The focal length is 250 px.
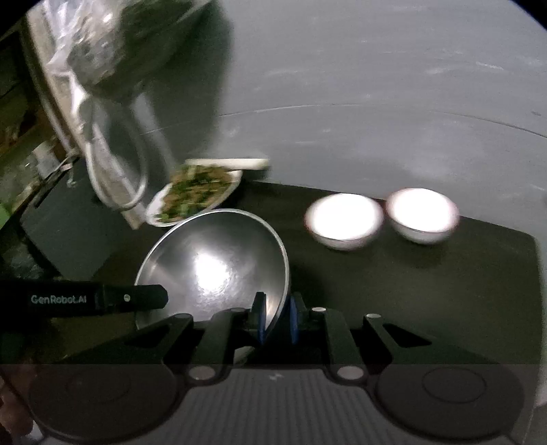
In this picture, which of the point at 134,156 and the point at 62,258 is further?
the point at 62,258

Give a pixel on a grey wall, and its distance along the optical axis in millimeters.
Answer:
(376, 85), 244 millimeters

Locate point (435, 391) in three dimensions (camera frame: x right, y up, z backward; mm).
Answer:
(35, -34, -42)

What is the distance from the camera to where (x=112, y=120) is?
1.661 feet

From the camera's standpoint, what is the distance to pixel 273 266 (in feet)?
0.601

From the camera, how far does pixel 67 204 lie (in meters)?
0.731

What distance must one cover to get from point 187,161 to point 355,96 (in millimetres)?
411

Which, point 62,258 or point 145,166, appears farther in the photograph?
point 62,258

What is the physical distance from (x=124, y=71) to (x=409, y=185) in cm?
44.2

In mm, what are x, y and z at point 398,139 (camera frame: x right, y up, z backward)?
(147, 122, -277)

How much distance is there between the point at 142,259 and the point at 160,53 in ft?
1.104

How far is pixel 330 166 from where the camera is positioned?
1.202 ft

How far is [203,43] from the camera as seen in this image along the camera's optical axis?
305mm

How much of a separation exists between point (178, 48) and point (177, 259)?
0.369 m

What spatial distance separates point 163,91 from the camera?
0.428 metres

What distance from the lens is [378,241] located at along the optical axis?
29.4 cm

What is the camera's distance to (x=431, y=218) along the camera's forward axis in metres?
0.266

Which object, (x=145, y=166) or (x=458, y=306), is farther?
(x=145, y=166)
